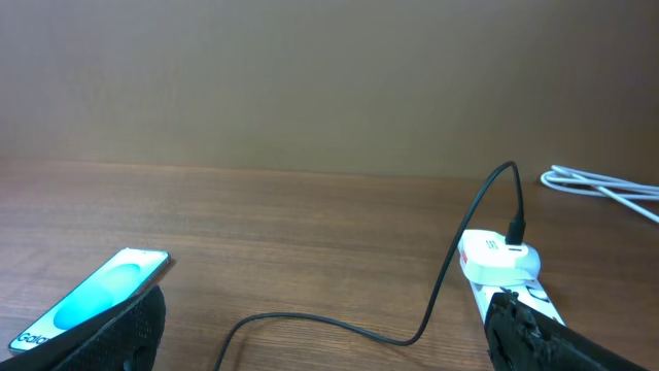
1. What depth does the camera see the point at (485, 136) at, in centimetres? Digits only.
59.2
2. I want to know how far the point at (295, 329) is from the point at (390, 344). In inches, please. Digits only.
3.5
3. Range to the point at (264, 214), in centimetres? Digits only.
50.7
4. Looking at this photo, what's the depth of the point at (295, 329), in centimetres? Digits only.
31.5
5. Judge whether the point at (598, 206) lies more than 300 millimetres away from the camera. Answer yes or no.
yes
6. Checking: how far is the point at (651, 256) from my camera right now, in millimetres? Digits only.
418
